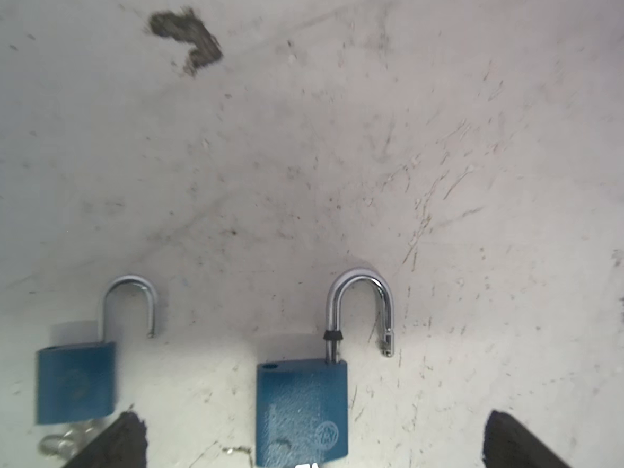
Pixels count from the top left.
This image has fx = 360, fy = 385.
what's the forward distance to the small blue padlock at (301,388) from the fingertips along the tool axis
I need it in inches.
1.5
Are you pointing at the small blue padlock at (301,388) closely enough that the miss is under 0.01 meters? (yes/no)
No.
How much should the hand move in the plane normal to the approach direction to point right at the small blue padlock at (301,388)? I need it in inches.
0.2 to the left, 1.0 down
